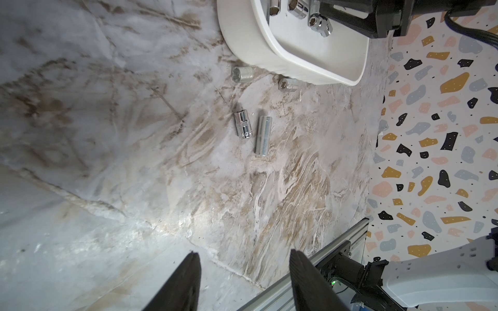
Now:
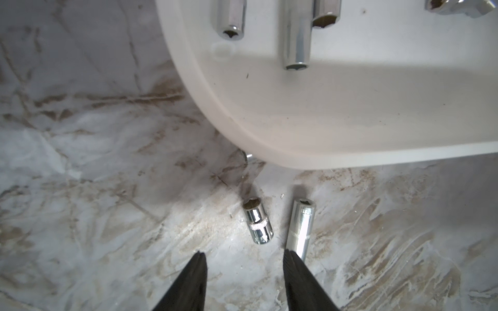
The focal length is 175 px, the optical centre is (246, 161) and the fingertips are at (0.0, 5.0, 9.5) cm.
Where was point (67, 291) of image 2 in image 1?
[99, 174]
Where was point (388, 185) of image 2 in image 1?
[299, 119]
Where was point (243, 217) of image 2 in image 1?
[232, 124]
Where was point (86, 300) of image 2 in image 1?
[116, 185]
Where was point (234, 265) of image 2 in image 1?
[226, 161]
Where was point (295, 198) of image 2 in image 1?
[260, 115]
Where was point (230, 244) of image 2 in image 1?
[224, 144]
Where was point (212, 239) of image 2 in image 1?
[214, 139]
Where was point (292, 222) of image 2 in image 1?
[260, 129]
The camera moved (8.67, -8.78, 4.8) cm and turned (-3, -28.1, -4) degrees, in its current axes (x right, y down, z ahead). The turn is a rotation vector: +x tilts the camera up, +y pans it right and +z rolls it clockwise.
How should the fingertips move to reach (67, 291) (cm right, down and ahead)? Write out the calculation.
Match in image 1: (99, 174)
Lens distortion: small
Without the rotation = (99, 174) rotated by (3, 28.1, 4) degrees = (209, 157)
Shift in x = 209 − 67 = 142 px
Pixels from centre = 209 − 246 = -37 px
Depth = (focal length × move right − pixels from centre × move ahead) / shift = (175 × 8.67 − (-37) × 4.8) / 142 = (1517.25 − (-177.6)) / 142 = 1694.85 / 142 = 11.9 cm
Right of the camera ≈ -12.3 cm
Down from the camera ≈ 8.3 cm
Offset = (right, down, depth) − fingertips = (-12.3, 8.3, 11.9) − (0.0, 5.0, 9.5) = (-12.3, 3.3, 2.4) cm
Between the fingers? no
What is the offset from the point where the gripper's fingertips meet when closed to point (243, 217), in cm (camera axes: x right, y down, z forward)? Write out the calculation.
Match in image 1: (232, 124)
Lens distortion: small
Without the rotation = (232, 124) rotated by (3, 28.1, 4) degrees = (326, 113)
Shift in y = 113 − 217 = -104 px
Pixels from centre = 113 − 161 = -48 px
Depth = (focal length × move down − pixels from centre × move ahead) / shift = (175 × (-8.78) − (-48) × 4.8) / (-104) = (-1536.5 − (-230.4)) / (-104) = -1306.1 / (-104) = 12.6 cm
Right of the camera ≈ -0.2 cm
Down from the camera ≈ 3.8 cm
Offset = (right, down, depth) − fingertips = (-0.2, 3.8, 12.6) − (0.0, 5.0, 9.5) = (-0.2, -1.2, 3.1) cm
Between the fingers? no
